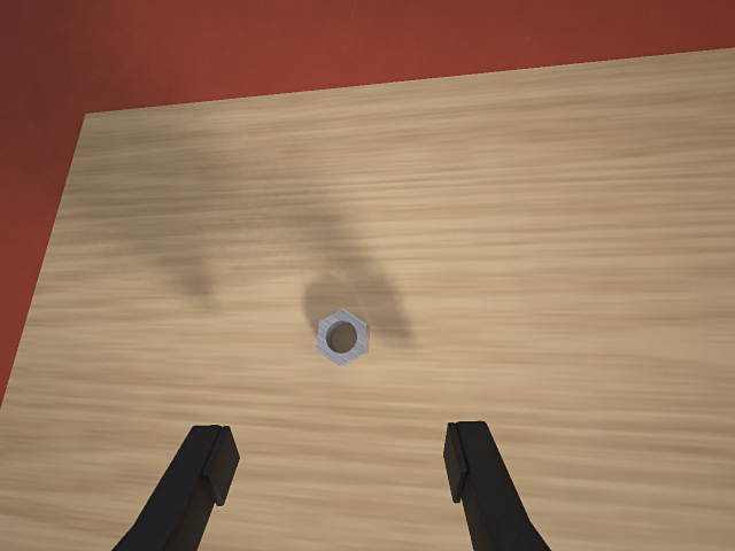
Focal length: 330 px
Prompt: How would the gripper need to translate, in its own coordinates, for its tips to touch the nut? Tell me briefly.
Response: You'd move 7 mm to the left, 7 mm up and 43 mm forward.

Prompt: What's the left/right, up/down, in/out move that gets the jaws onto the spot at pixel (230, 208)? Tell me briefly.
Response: Roughly 60 mm to the left, 41 mm up and 97 mm forward.

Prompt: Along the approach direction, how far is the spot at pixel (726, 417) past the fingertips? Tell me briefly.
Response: Around 12 mm forward.

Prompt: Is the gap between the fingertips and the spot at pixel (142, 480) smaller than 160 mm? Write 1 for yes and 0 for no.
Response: 1

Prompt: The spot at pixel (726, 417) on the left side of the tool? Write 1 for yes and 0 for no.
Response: 0

